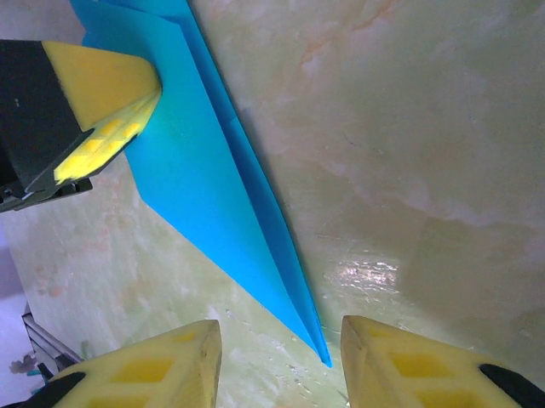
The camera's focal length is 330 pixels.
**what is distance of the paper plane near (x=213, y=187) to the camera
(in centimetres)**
14.6 cm

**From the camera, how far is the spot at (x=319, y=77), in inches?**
4.0 in

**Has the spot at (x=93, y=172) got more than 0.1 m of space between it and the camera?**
yes

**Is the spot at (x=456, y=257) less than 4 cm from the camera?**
no

